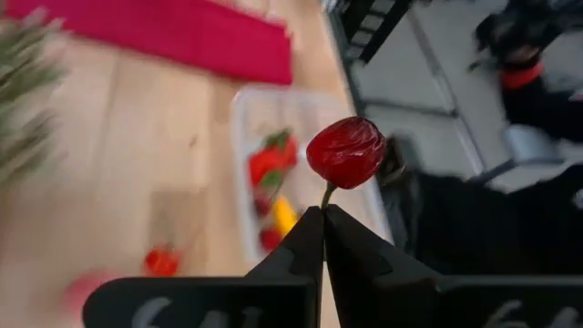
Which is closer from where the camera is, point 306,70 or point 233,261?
point 233,261

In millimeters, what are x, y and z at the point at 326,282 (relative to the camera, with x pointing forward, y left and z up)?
(264, -29, -104)

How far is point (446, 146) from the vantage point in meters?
1.977

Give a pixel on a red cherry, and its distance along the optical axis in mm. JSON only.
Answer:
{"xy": [346, 149], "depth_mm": 105}

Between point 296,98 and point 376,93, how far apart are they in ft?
6.022

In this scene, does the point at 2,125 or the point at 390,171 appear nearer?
the point at 2,125

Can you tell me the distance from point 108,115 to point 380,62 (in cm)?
223.0

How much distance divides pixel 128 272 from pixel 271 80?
9.57 inches

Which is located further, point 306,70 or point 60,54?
point 306,70

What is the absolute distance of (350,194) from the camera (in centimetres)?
31.2

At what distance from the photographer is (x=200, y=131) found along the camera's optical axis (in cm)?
29.7

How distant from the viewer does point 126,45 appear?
0.309 metres

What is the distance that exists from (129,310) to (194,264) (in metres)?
0.216

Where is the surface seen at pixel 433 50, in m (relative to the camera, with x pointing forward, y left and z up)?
(2.522, -1.192, 1.003)

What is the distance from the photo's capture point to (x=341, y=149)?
10.5 cm

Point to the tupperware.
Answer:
(246,128)

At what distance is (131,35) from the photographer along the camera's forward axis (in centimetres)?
31.5

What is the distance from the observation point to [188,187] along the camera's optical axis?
0.264 meters

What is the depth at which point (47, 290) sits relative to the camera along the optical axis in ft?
0.642
